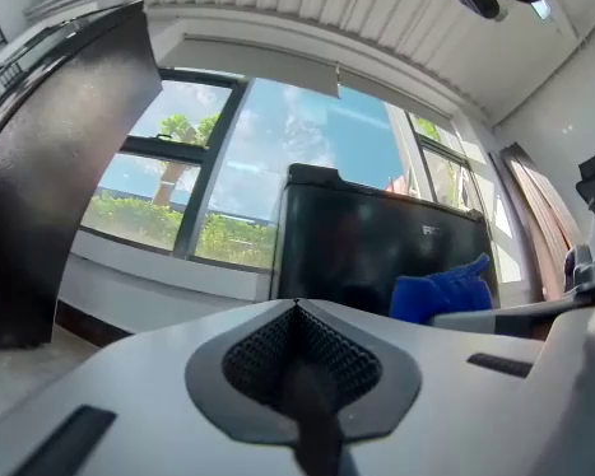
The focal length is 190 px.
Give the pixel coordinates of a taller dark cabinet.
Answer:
[17,176]

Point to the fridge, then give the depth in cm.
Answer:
(375, 246), 21.7 cm

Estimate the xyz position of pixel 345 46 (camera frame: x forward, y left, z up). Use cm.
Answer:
(142.9, -54.7, 204.9)

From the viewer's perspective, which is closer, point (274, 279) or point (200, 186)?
point (274, 279)

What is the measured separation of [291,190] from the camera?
220 millimetres

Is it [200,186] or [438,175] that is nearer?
[200,186]

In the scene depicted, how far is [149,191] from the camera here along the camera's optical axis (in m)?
0.962

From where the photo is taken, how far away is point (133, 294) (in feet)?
1.822

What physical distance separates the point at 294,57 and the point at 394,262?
225.8cm

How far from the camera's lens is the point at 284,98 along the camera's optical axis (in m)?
1.404

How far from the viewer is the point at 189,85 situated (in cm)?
118.4

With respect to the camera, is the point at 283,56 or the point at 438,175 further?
the point at 438,175

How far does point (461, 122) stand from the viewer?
180.1 cm

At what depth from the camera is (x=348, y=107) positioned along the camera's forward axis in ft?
5.246

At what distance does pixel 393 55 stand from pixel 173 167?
8.489ft

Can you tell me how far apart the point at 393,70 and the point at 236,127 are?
193.4 cm

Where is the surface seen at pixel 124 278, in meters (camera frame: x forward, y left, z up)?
(0.557, 0.617, -0.168)

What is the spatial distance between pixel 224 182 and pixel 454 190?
231.3 cm

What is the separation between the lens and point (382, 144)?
1.585 m
